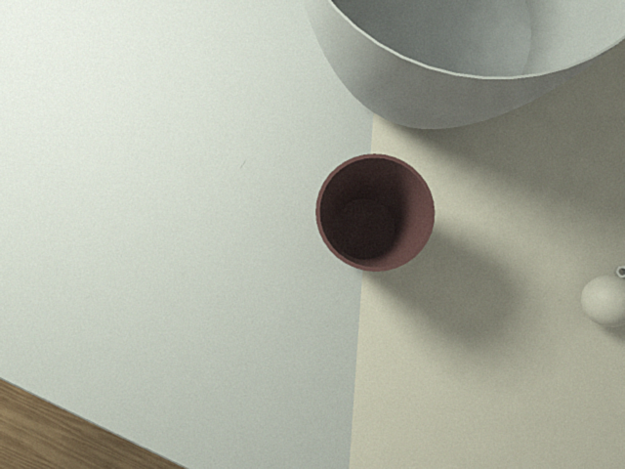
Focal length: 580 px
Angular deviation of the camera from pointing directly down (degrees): 7 degrees
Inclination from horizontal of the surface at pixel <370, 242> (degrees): 0 degrees
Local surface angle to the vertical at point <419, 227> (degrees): 8 degrees
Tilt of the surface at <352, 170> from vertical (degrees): 8 degrees
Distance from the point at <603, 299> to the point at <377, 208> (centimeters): 19.6 centimetres
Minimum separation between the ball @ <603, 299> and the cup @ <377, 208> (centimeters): 15.5 centimetres
